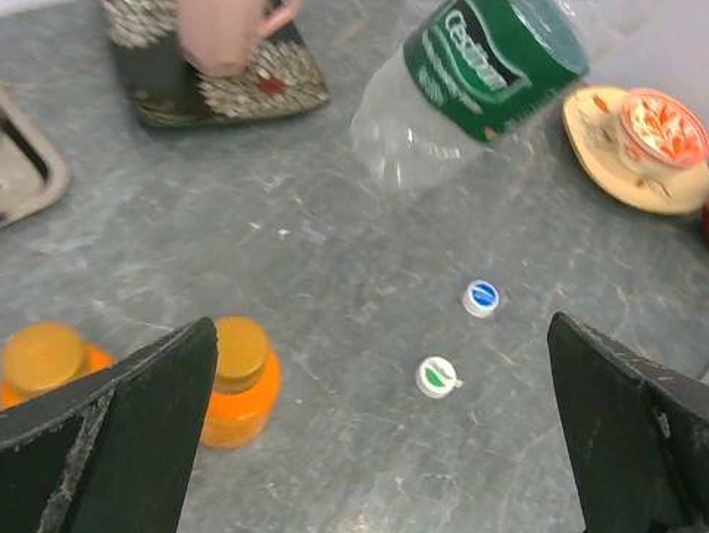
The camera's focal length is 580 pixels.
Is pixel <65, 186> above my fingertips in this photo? Yes.
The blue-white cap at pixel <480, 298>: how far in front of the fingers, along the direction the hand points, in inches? Ignoring sideways offset, the blue-white cap at pixel <480, 298> is ahead of the fingertips along the approach axis by 9.0 inches.
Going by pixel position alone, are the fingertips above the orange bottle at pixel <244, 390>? Yes.
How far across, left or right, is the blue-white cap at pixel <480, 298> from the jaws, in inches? The left-right offset of the blue-white cap at pixel <480, 298> with respect to the end effector is 3.3 inches to the right.
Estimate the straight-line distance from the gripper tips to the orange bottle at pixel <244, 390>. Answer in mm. The gap from the gripper tips to the orange bottle at pixel <244, 390> is around 221 millimeters.
